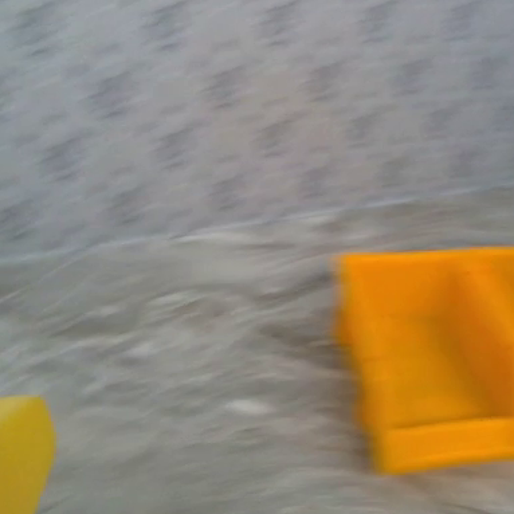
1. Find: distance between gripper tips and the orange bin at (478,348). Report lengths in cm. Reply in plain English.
approx 38 centimeters
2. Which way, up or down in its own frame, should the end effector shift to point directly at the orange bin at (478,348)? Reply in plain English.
It's down.
